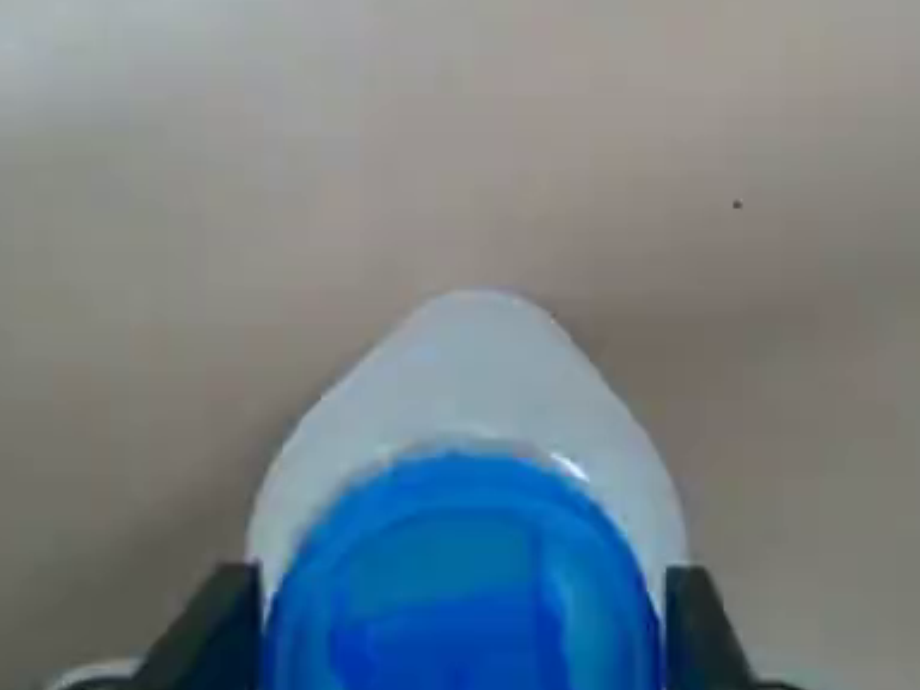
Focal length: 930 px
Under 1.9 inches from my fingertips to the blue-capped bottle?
yes
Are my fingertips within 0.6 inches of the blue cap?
no
